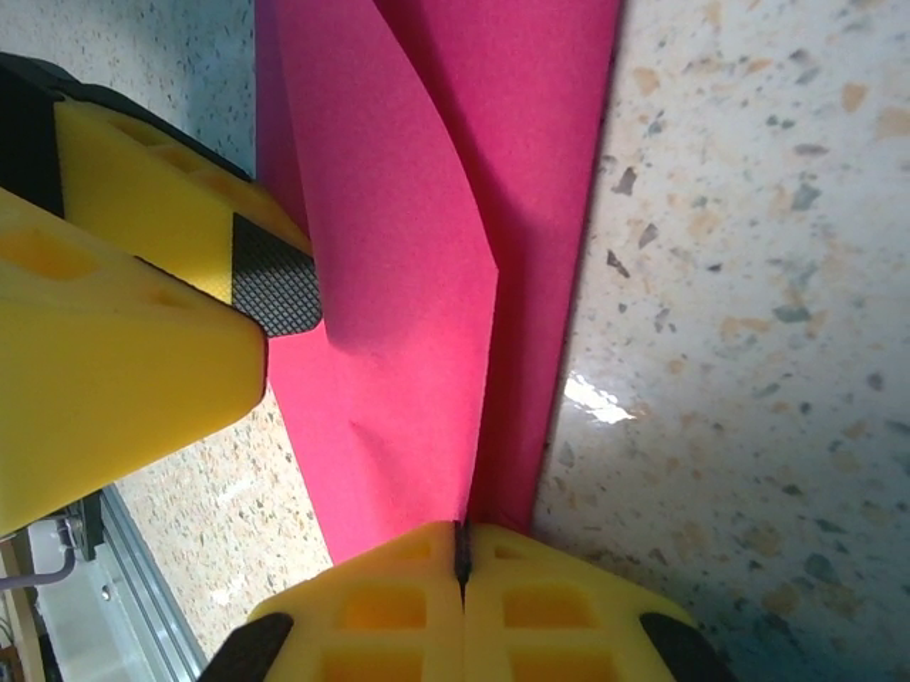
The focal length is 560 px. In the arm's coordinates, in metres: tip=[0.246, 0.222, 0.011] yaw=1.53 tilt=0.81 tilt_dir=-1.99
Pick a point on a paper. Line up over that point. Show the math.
Paper: at (504, 77)
Where the gripper would land: (487, 540)
Error right in the picture ≈ 0.008 m
Error up in the picture ≈ 0.072 m
Picture right, in the arm's axes = (cos(yaw), sin(yaw)) = (cos(1.53), sin(1.53)) = (0.041, 0.999)
Picture up, in the arm's axes = (-sin(yaw), cos(yaw)) = (-0.999, 0.041)
Move = error right × picture right + error up × picture up = 0.008 × (0.041, 0.999) + 0.072 × (-0.999, 0.041) = (-0.072, 0.011) m
New position = tip + move = (0.246, 0.222) + (-0.072, 0.011) = (0.174, 0.233) m
Distance to move = √((-0.072)² + 0.011²) = 0.073 m
Lined up already (within 0.02 m)? 0.073 ≥ 0.02, so no
